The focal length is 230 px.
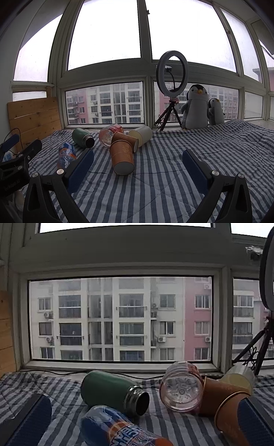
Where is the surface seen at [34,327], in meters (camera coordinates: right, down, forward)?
(-0.366, -0.022, 0.755)

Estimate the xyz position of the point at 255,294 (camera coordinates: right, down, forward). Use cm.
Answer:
(40.4, -13.3, 69.2)

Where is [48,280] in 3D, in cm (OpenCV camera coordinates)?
(-30.7, -18.5, 72.8)

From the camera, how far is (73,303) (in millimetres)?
736

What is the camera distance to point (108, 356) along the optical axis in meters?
0.755

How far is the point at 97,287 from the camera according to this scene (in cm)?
72.5

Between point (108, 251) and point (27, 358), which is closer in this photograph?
point (108, 251)

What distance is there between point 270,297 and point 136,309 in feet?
1.347

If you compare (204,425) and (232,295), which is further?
(232,295)

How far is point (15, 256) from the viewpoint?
66.4cm

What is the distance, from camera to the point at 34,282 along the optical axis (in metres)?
0.732

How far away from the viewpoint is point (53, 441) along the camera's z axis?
11.78 inches

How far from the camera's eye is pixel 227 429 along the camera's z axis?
0.941ft

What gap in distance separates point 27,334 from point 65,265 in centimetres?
28.3

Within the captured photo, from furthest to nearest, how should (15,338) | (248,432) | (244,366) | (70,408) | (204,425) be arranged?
(15,338)
(244,366)
(70,408)
(204,425)
(248,432)

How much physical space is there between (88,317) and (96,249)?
22.2cm

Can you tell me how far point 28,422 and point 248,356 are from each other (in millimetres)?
685

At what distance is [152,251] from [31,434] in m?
0.643

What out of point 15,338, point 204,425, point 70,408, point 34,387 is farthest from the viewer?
point 15,338

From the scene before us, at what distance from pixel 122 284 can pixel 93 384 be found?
1.300 ft

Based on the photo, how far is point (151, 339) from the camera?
74.0 cm

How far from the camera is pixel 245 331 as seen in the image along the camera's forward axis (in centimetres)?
71.0

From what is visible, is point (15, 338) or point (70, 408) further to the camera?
point (15, 338)
